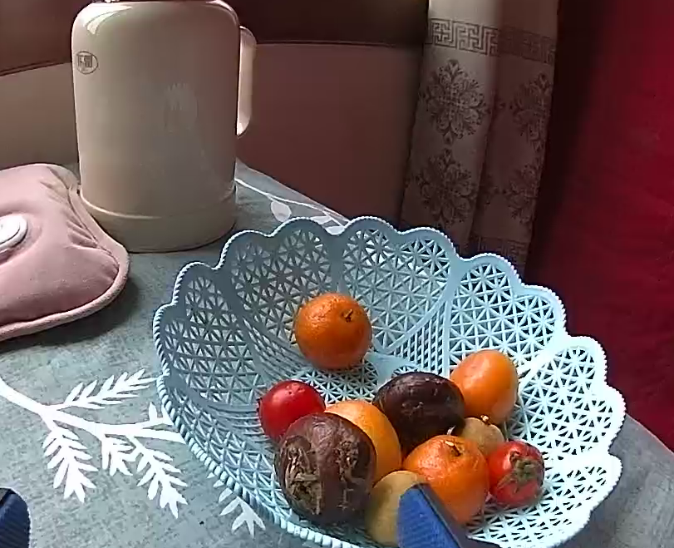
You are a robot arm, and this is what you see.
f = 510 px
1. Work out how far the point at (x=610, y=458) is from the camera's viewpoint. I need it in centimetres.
Approximately 18.4 cm.
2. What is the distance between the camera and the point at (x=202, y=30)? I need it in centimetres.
Maybe 30.6 cm.
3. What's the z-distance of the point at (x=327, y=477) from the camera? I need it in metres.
That's 0.159 m.
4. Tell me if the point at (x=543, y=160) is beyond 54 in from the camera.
no
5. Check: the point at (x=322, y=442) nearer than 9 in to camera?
yes
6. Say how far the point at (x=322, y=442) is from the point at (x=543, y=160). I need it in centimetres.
Somewhere around 89.8 cm.
